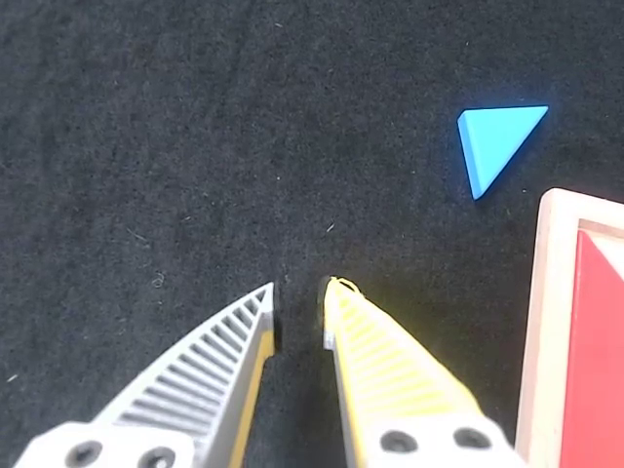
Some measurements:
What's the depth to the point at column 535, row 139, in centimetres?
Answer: About 17.4 cm.
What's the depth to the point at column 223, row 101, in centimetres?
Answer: About 17.5 cm.
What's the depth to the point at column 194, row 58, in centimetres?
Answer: About 18.1 cm.
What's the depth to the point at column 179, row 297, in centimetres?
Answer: About 15.3 cm.
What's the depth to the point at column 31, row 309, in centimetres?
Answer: About 15.0 cm.
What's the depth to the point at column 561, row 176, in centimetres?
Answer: About 17.0 cm.
